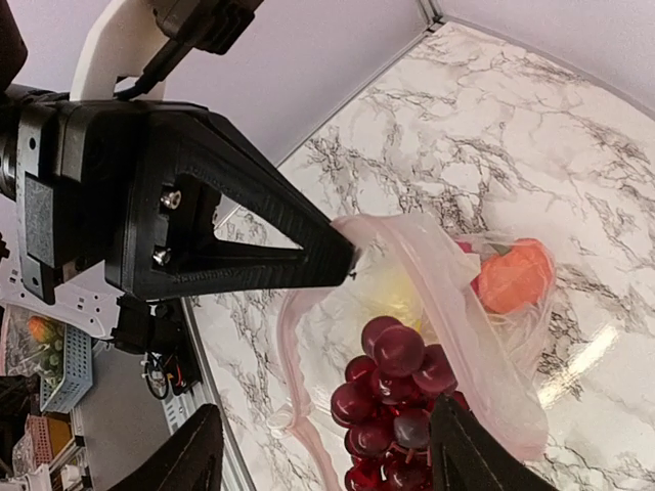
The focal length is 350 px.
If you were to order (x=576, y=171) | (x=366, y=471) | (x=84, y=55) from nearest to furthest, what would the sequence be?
(x=84, y=55), (x=366, y=471), (x=576, y=171)

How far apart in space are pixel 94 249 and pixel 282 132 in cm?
58.3

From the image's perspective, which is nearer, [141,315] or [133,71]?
[133,71]

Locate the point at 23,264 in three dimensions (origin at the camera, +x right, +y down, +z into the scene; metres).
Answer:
(-0.096, 0.007, 0.086)

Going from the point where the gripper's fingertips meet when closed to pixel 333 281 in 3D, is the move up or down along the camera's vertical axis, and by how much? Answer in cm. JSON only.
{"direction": "up", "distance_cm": 3.8}

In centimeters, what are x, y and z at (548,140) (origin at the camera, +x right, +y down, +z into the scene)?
(28.5, -12.7, 36.3)

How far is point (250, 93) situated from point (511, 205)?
1.490 feet

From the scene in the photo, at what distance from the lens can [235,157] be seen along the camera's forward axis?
0.354 ft

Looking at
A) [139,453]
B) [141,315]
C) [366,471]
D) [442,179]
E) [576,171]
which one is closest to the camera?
[366,471]

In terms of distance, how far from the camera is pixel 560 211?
32.8 centimetres

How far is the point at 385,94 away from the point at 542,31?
284mm

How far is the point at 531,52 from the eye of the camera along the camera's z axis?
0.420m

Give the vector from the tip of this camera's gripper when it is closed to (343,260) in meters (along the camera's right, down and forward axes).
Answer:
(0.007, -0.046, 0.025)

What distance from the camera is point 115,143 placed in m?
0.086

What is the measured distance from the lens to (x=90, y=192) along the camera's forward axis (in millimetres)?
91

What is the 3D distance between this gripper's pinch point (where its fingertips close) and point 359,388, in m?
0.074

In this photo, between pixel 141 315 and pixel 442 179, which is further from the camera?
pixel 141 315

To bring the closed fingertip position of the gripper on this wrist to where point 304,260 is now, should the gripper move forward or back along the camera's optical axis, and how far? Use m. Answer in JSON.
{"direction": "forward", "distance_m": 0.026}

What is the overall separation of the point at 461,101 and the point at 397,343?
430mm

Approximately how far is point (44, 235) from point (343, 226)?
3.77 inches

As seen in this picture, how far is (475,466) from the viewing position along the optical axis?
61mm

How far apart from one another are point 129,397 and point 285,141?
0.601 metres

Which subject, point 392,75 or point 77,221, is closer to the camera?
point 77,221

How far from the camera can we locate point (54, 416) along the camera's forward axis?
1.041m

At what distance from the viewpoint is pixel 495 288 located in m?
0.278

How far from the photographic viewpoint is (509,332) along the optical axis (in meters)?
0.311

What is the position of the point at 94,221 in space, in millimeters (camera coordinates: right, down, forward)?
(-72, -7, 98)
